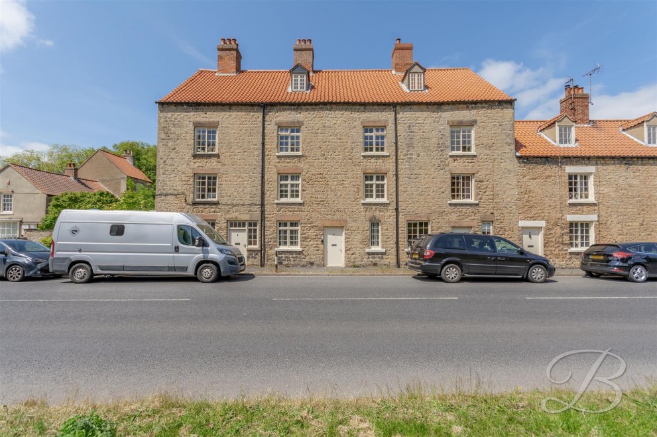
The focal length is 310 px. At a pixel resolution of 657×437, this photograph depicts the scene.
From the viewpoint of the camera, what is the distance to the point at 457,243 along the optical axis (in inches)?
481

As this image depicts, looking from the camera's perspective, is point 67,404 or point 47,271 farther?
point 47,271

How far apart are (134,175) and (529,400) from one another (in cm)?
4277

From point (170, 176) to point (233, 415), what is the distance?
18.0m

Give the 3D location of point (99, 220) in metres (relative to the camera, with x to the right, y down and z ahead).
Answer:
(-8.61, 0.06, 11.55)

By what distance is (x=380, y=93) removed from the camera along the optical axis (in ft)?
62.7

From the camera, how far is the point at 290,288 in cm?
1036

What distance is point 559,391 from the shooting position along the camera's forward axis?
3.36 meters

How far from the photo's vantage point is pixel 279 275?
14.0 metres

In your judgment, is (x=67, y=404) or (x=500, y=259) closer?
(x=67, y=404)

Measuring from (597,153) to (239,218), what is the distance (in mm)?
21179

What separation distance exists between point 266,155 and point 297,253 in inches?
240

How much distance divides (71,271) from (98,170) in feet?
103

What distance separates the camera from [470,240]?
12.2m

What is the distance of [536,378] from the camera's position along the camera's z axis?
395cm

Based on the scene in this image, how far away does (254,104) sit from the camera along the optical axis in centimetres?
1833

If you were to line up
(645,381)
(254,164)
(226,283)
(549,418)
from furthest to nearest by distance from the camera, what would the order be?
(254,164) → (226,283) → (645,381) → (549,418)

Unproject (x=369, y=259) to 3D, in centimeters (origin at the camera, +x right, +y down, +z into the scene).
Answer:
(236, 238, 1761)

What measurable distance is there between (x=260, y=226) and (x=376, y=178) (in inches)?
293

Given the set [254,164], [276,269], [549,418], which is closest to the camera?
[549,418]

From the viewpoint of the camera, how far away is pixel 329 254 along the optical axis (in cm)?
1786

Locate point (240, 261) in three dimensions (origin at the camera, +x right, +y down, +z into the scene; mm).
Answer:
(-3583, 1751, 12555)

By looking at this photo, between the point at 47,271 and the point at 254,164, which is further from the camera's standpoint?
the point at 254,164
